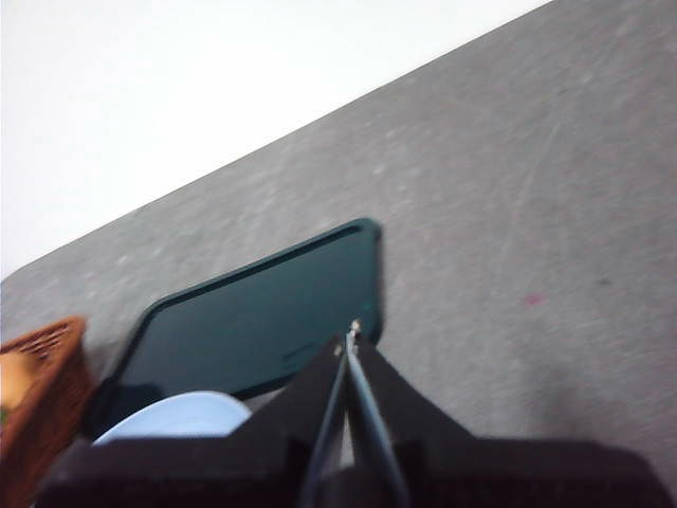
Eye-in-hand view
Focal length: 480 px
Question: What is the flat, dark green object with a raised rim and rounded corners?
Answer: It looks like a shallow tray.

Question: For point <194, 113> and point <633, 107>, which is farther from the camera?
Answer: point <194, 113>

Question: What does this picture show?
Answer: A tilted view past a dark gripper shows a grey surface holding a dark green tray, a pale blue rounded object and, at the left edge, a brown basket-like container with something yellowish in it.

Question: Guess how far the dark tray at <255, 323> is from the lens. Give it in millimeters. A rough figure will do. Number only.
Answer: 376

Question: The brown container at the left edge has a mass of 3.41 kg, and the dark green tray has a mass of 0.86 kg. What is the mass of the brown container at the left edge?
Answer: The brown container at the left edge has a mass of 3.41 kg.

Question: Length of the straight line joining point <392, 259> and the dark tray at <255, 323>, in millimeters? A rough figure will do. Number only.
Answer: 119

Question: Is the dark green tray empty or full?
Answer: The part of the dark green tray that can be seen looks empty.

